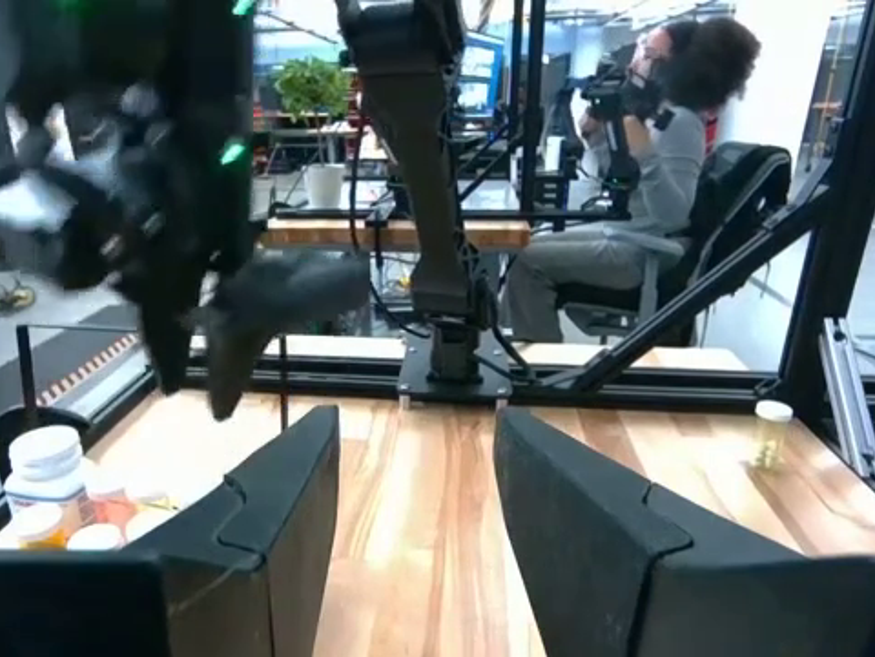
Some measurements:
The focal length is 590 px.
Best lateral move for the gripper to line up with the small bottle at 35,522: left.
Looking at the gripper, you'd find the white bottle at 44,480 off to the left in this shot.
